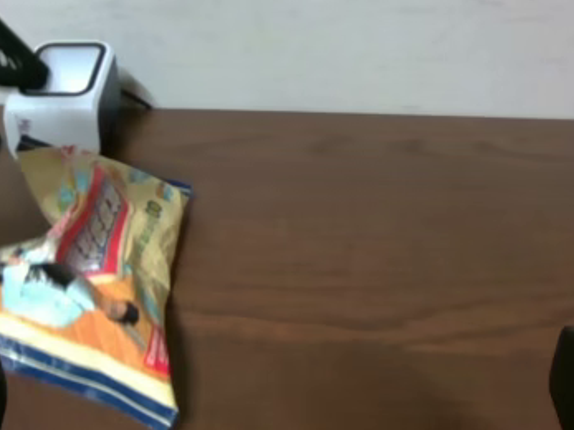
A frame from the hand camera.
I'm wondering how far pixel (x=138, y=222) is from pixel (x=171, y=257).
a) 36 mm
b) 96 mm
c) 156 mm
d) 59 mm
a
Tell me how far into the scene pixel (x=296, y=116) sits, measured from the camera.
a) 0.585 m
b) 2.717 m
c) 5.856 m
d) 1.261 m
a
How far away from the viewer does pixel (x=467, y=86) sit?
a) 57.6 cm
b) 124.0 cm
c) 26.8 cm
a
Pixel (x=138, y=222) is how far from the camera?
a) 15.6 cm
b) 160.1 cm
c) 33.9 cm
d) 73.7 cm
c
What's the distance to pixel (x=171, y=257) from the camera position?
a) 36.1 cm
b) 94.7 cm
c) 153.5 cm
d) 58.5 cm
a
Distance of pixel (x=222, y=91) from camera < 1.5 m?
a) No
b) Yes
b
